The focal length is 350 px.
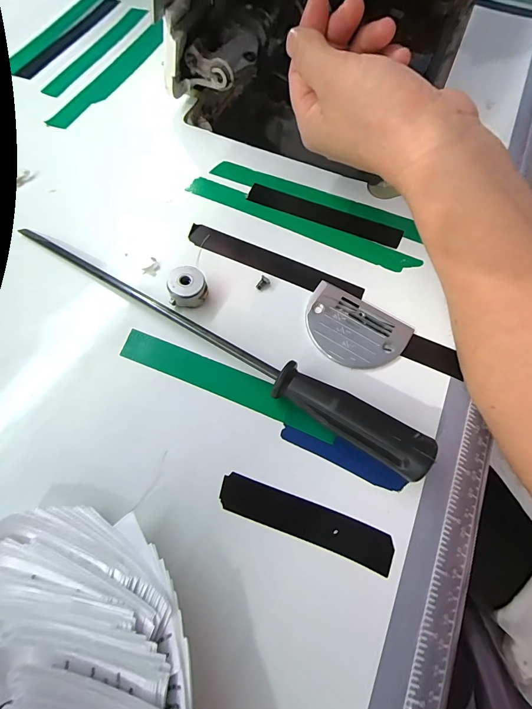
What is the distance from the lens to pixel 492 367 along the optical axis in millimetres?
174

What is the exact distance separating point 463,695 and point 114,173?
1.482 ft

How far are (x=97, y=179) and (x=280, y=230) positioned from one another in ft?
0.46

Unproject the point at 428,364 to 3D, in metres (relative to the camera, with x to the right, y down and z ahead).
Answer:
(0.095, 0.006, 0.202)

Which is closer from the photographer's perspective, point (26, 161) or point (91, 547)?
point (91, 547)

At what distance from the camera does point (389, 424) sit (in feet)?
0.55

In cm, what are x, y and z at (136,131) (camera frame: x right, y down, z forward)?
(-10.1, -17.4, 27.0)

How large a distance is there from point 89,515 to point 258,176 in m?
0.24

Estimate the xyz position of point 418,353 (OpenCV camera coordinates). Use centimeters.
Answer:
(9.0, -0.1, 20.5)

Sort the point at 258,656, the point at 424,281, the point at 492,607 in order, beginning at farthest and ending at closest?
the point at 492,607, the point at 424,281, the point at 258,656

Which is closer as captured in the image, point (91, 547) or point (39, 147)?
point (91, 547)

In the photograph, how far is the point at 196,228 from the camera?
23.3 cm

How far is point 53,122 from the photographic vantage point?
269 mm

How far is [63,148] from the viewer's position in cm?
26.0

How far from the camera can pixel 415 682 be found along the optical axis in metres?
0.15

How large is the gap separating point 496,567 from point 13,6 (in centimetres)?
77.9

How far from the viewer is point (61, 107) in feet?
0.91

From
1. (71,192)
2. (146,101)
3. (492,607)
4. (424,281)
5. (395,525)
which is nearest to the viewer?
(395,525)

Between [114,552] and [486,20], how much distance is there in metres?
0.54

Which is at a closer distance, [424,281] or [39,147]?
[424,281]

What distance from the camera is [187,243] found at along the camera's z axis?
230 mm

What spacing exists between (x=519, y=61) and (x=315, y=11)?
0.24m

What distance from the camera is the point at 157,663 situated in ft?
0.42
